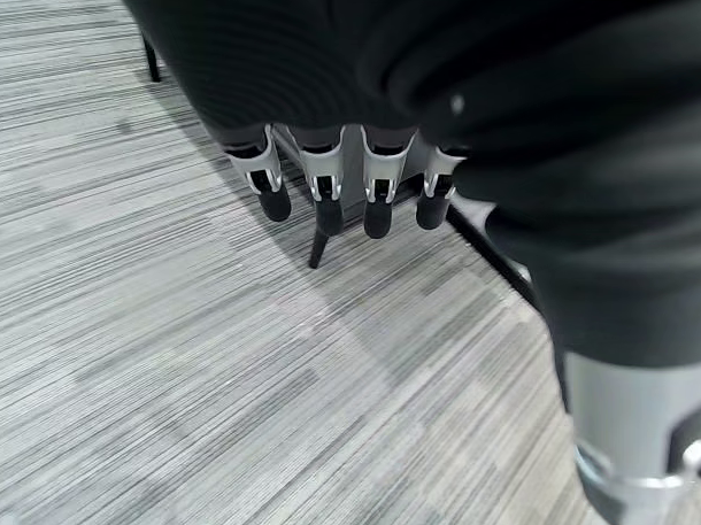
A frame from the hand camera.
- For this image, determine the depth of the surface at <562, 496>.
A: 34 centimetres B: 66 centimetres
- B: 66 centimetres
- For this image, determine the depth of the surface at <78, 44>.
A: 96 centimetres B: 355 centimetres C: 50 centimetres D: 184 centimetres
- A: 96 centimetres
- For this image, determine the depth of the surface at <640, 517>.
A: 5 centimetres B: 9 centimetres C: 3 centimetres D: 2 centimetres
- B: 9 centimetres
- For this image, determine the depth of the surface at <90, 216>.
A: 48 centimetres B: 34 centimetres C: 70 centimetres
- C: 70 centimetres
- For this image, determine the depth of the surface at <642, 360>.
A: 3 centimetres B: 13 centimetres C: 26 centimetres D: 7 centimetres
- D: 7 centimetres
